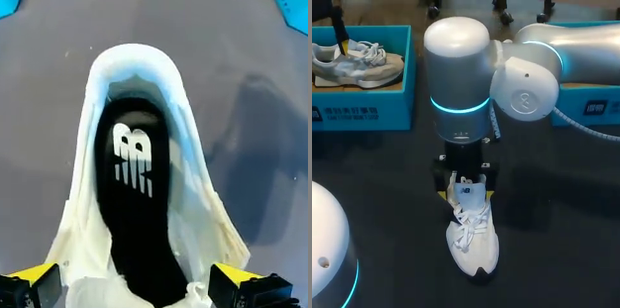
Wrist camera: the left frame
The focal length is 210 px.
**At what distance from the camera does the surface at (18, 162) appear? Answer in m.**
Roughly 0.188 meters.

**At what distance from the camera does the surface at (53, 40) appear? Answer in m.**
Roughly 0.200 meters.

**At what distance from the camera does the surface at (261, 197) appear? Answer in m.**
Roughly 0.217 meters.

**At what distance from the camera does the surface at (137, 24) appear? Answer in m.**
Roughly 0.213 meters.

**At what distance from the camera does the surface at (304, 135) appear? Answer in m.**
Roughly 0.231 meters.

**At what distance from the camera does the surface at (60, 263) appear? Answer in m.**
Roughly 0.088 meters.

